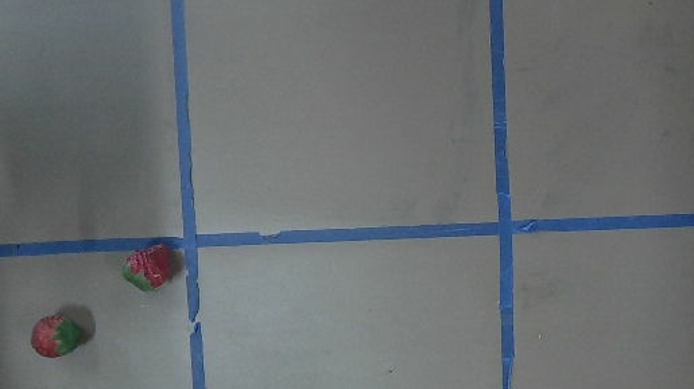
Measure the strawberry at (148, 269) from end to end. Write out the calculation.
True size ≈ 3.0 cm
Endpoints: (142, 250), (155, 289)
Size in pixels = √((155 - 142)² + (289 - 250)²) = 41 px
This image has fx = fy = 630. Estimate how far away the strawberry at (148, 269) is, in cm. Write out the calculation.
Distance from the camera = focal length × true size / size in pixels = 630 × 3.0 / 41 = 46.1 cm
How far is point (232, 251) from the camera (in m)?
0.48
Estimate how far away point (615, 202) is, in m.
0.48
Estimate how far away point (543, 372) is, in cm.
48.6
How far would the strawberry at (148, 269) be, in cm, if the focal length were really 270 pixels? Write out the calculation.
Distance from the camera = focal length × true size / size in pixels = 270 × 3.0 / 41 = 19.8 cm
